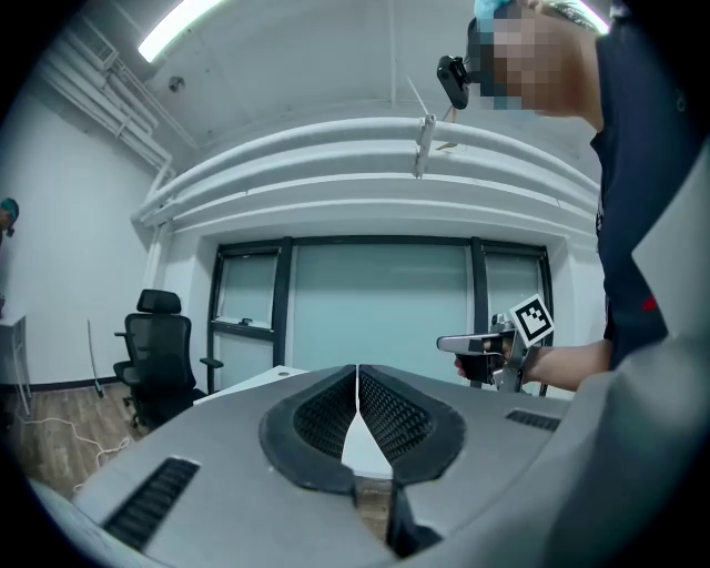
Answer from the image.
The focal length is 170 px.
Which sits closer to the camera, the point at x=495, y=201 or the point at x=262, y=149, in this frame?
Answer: point at x=262, y=149
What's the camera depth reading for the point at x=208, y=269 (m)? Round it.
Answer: 1.5
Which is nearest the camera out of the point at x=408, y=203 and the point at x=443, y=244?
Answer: point at x=408, y=203
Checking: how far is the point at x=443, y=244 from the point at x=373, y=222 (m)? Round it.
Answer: 0.7
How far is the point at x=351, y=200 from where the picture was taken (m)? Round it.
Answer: 1.2
